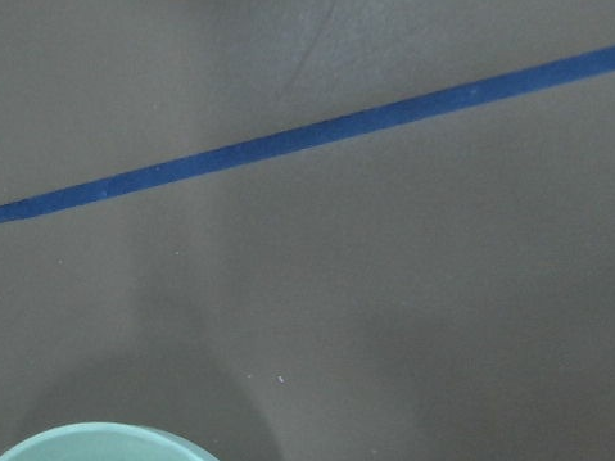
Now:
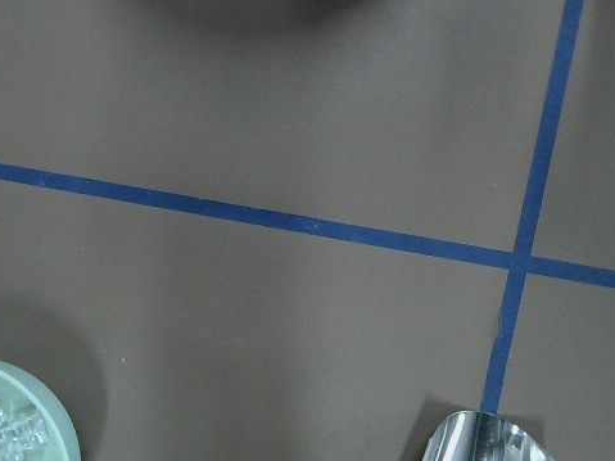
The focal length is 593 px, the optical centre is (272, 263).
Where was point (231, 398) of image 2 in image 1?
[453, 375]
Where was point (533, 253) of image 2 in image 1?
out of view
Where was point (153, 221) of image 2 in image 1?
[255, 181]
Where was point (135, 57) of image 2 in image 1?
[166, 3]
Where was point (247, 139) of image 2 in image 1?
[335, 32]
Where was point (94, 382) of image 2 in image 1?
[252, 425]
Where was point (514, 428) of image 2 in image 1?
out of view
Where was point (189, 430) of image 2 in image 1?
[410, 446]
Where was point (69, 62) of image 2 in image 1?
[93, 44]
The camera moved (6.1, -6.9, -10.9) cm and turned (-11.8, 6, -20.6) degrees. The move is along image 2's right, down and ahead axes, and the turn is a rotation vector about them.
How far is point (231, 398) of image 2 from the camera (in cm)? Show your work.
Same point in image 1: (453, 375)
Lens distortion: small
With the camera's turn undone = (453, 375) rotated by (11.8, -6, 20.6) degrees = (357, 296)
Parallax in x = 357 - 231 = 126 px
Pixels from centre = 357 - 272 = 85 px
Depth = (focal length * move right - pixels from centre * move ahead) / parallax = (593 * 6.1 - 85 * (-10.9)) / 126 = (3617.3 - (-926.5)) / 126 = 4543.8 / 126 = 36.1 cm
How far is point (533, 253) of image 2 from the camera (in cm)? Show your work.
Same point in image 1: out of view, so can't triangulate
Estimated depth: about 33.9 cm
